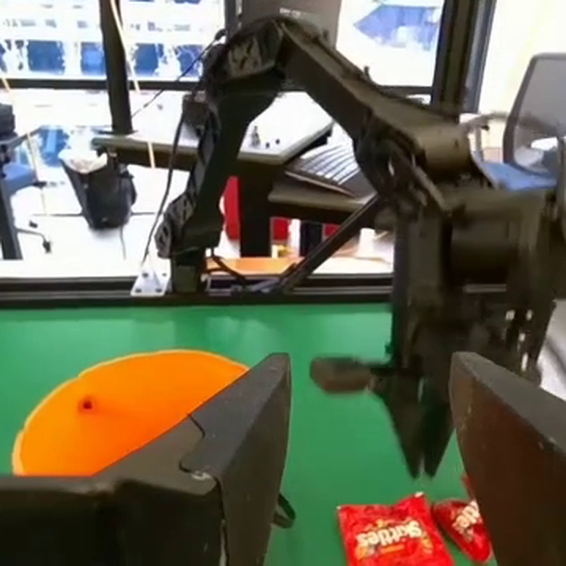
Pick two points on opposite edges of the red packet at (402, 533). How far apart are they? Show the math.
Real size ≈ 8.0 cm
Endpoints: (345, 542), (436, 529)
Apparent size = √((436 − 345)² + (542 − 529)²) = 92 px
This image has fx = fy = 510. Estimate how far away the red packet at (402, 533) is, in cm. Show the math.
Depth = focal length × real size / apparent size = 510 × 8.0 / 92 = 44.3 cm
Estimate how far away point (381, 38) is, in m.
3.165
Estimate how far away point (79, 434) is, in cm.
36.9
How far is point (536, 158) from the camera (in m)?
2.714
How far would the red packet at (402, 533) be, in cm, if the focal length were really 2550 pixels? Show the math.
Depth = focal length × real size / apparent size = 2550 × 8.0 / 92 = 221.7 cm
